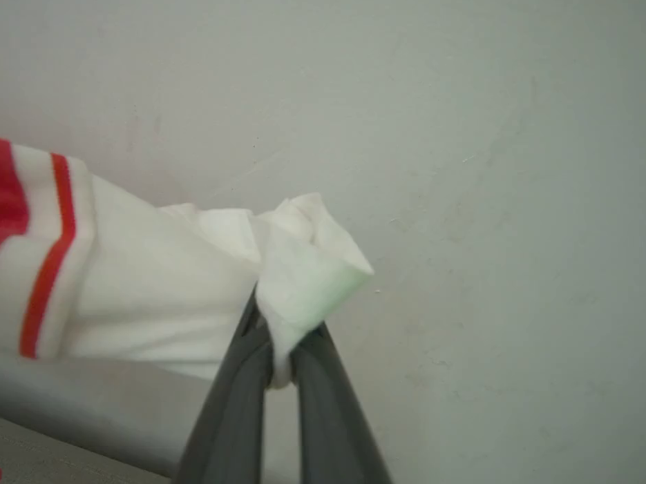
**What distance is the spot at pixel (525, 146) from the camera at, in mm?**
The depth is 221 mm.

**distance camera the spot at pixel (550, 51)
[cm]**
I'd estimate 21.2 cm.

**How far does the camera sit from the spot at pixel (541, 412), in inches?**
12.9 in.

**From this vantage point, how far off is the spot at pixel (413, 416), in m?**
Roughly 0.345 m from the viewpoint.

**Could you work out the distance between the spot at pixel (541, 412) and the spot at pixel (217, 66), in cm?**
39.0 cm

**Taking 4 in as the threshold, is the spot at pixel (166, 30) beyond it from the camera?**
yes

